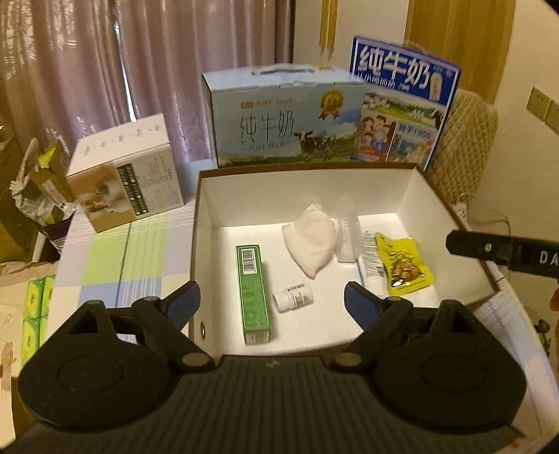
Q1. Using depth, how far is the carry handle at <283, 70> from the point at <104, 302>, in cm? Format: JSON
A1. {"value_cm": 48.0}

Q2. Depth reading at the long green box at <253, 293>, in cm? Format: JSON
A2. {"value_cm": 28.5}

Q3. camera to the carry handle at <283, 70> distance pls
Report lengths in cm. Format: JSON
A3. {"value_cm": 40.9}

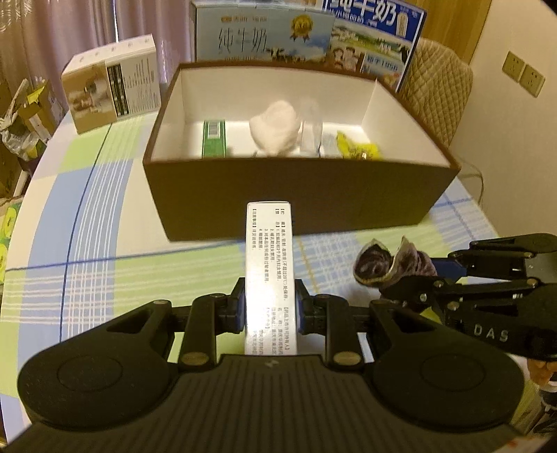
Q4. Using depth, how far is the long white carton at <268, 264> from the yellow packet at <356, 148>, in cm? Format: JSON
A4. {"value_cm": 34.2}

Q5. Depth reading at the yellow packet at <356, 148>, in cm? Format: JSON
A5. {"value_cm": 41.2}

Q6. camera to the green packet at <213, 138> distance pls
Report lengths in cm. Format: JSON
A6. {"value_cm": 31.1}

